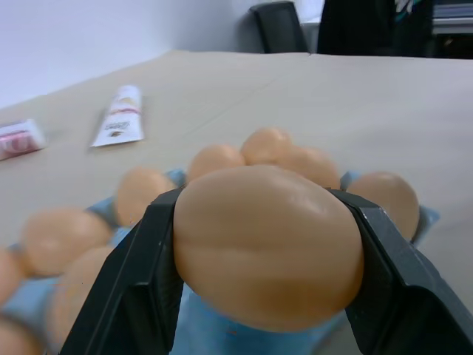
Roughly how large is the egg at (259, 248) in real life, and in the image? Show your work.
Physical size ≈ 4.5 cm
Opposite edges: (174, 248), (361, 248)
Apparent size = 361 − 174 = 187 px
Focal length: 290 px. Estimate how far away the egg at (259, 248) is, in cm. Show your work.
Distance from the camera = focal length × physical size ÷ apparent size = 290 × 4.5 ÷ 187 = 7.0 cm
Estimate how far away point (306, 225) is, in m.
0.066
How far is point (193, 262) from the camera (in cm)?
7.0
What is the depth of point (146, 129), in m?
0.394
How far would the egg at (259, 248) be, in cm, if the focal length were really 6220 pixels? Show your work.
Distance from the camera = focal length × physical size ÷ apparent size = 6220 × 4.5 ÷ 187 = 149.7 cm
